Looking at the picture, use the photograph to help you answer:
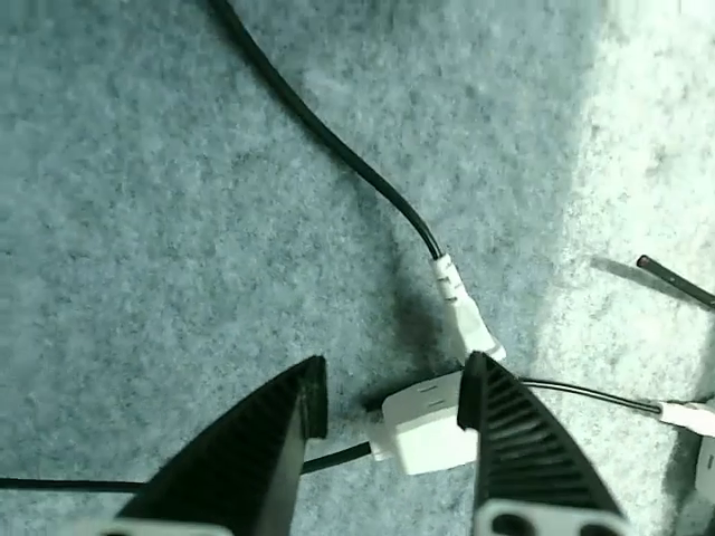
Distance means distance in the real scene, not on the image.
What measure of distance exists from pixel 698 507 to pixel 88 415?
27.5cm

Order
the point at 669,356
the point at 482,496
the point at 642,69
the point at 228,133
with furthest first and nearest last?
the point at 669,356
the point at 642,69
the point at 228,133
the point at 482,496

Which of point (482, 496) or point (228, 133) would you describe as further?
point (228, 133)

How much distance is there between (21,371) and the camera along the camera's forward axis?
0.539 feet

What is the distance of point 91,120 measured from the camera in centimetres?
15.2

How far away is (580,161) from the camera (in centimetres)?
19.1

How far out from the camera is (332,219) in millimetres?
175

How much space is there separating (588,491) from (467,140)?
127 millimetres

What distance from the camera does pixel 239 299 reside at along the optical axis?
0.572 feet

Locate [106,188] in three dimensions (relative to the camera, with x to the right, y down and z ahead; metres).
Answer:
(-0.082, -0.025, 0.157)

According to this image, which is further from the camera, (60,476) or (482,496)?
(60,476)

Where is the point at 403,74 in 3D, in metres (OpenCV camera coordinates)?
(0.011, -0.065, 0.169)

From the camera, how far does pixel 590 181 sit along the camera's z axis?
0.19 meters

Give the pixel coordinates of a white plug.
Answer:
(419, 429)

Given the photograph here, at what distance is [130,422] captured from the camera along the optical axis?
17.6 centimetres

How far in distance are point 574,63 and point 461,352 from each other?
0.365ft

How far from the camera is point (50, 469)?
0.570 feet

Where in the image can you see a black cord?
[336, 456]

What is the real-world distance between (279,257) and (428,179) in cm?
5.9
